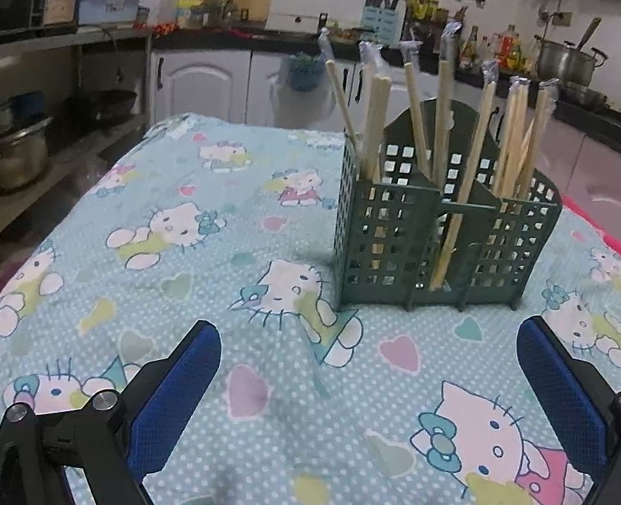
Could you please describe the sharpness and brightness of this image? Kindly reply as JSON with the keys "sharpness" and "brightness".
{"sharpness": "slightly soft", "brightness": "moderate"}
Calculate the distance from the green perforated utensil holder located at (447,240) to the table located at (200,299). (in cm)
19.8 cm
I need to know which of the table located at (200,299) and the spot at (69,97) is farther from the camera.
the spot at (69,97)
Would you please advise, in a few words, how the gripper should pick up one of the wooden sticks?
Grip it gently and lift straight up.
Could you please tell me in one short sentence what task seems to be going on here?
The gripper seems to be sorting wooden sticks in a compartmented holder.
